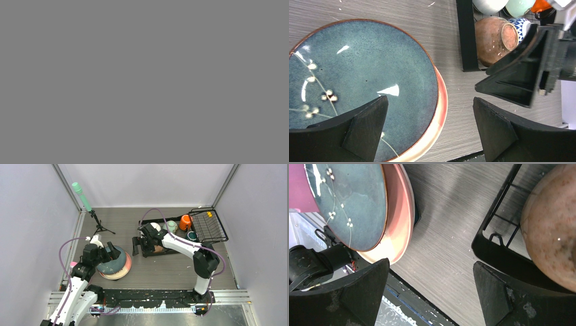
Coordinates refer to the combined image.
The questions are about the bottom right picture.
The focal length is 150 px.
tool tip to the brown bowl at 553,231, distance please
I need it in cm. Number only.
10.4
